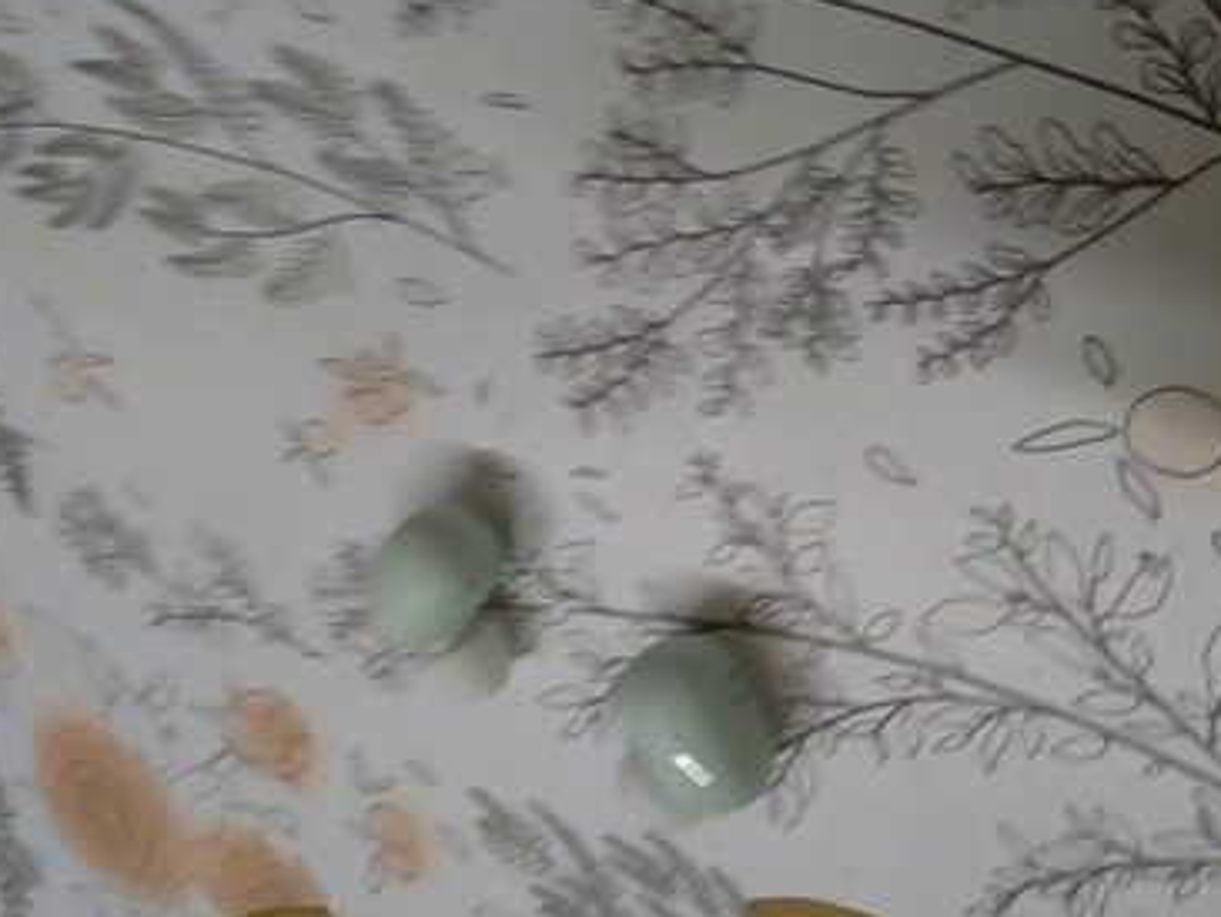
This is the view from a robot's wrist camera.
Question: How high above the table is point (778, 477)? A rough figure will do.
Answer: 0 mm.

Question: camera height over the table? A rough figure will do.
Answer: 125 mm.

